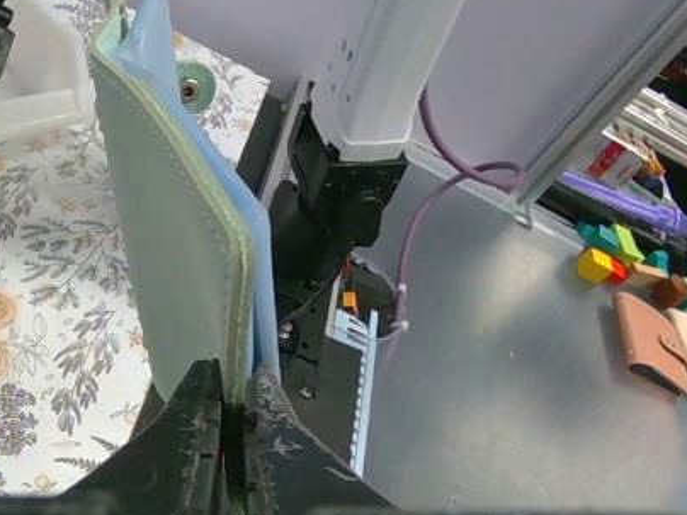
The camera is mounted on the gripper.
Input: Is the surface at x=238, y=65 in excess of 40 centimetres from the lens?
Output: Yes
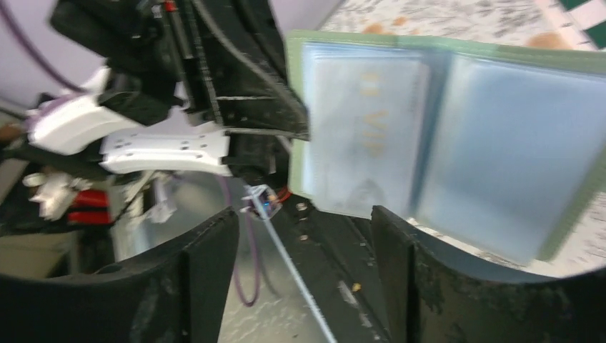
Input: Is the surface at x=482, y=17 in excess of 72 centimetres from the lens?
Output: No
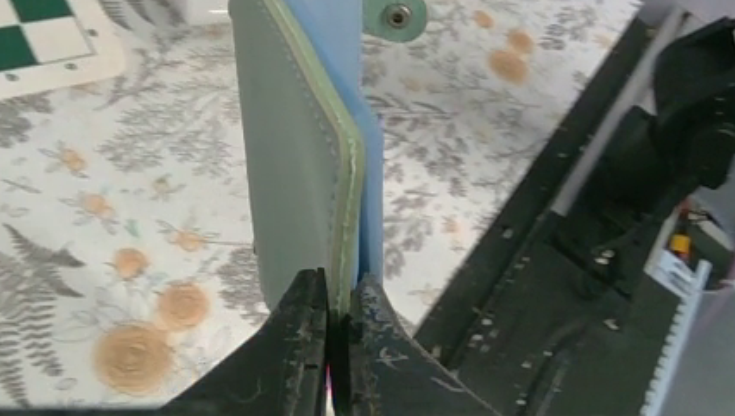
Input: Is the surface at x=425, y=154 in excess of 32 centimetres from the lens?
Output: Yes
